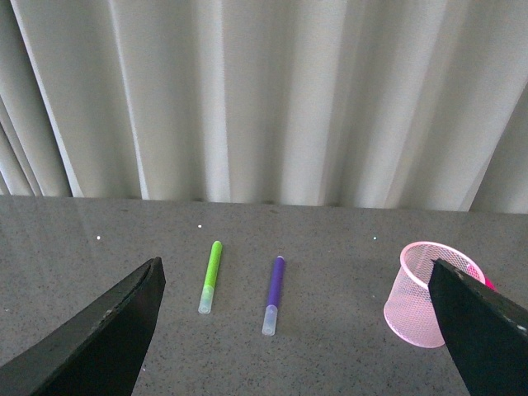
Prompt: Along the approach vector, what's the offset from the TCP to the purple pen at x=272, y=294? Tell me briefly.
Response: About 9.8 inches along the axis.

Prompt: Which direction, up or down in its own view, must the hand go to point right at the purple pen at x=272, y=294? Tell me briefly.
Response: Down.

